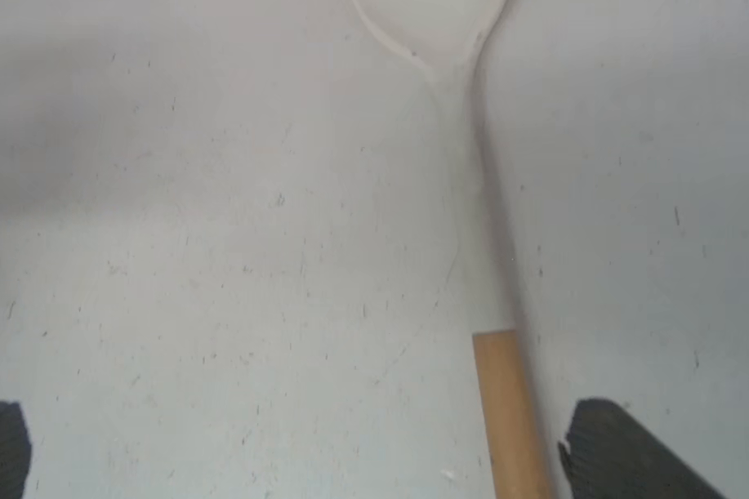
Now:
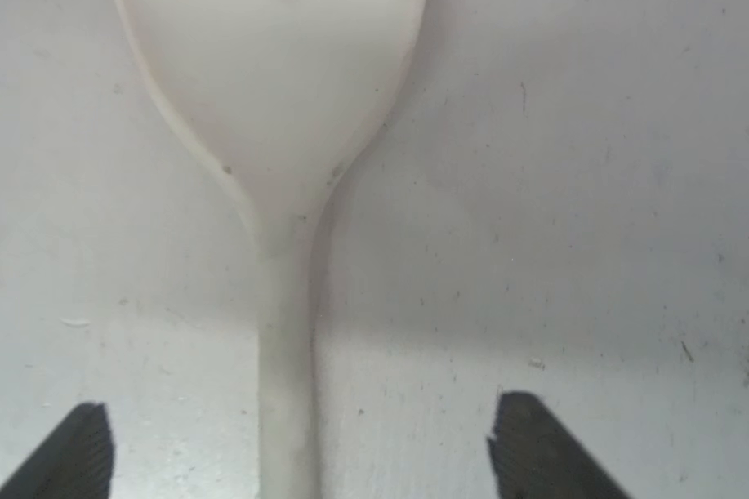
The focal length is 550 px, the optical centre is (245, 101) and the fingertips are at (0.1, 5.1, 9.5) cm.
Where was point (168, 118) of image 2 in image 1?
[371, 34]
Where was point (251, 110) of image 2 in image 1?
[419, 18]
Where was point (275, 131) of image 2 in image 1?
[435, 26]
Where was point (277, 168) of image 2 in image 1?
[443, 47]
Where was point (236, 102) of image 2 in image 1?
[409, 16]
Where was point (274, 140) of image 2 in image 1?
[439, 32]
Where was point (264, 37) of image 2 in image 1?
out of view
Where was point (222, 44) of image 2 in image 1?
out of view
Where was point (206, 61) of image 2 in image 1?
[393, 0]
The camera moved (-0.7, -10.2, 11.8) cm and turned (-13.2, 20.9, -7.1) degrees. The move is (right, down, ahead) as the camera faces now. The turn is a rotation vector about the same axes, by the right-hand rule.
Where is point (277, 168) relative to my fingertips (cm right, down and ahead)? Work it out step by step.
In image 1: (443, 47)
Lens distortion: small
Without the rotation = (443, 47) rotated by (13.2, -20.9, 7.1) degrees = (251, -67)
Parallax in y = -67 - 168 = -235 px
Pixels from centre = -67 - 101 = -168 px
Depth = (focal length * move down - pixels from centre * move ahead) / parallax = (550 * (-10.2) - (-168) * 11.8) / (-235) = (-5610 - (-1982.4)) / (-235) = -3627.6 / (-235) = 15.4 cm
Right of the camera: about 0.9 cm
Down from the camera: about 1.7 cm
Offset = (right, down, depth) - fingertips = (0.9, 1.7, 15.4) - (0.1, 5.1, 9.5) = (0.8, -3.4, 5.9) cm
If I closed now, would that point be between the fingertips? no
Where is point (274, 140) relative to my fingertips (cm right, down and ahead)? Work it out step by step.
In image 1: (439, 32)
Lens distortion: small
Without the rotation = (439, 32) rotated by (13.2, -20.9, 7.1) degrees = (250, -83)
Parallax in y = -83 - 140 = -223 px
Pixels from centre = -83 - 101 = -184 px
Depth = (focal length * move down - pixels from centre * move ahead) / parallax = (550 * (-10.2) - (-184) * 11.8) / (-223) = (-5610 - (-2171.2)) / (-223) = -3438.8 / (-223) = 15.4 cm
Right of the camera = (x - centre x) * depth / focal length = (274 - 245) * 15.4 / 550 = 0.8 cm
Down from the camera = (y - centre y) * depth / focal length = (140 - 101) * 15.4 / 550 = 1.1 cm
Offset = (right, down, depth) - fingertips = (0.8, 1.1, 15.4) - (0.1, 5.1, 9.5) = (0.7, -4.0, 5.9) cm
If I closed now, would that point be between the fingertips? no
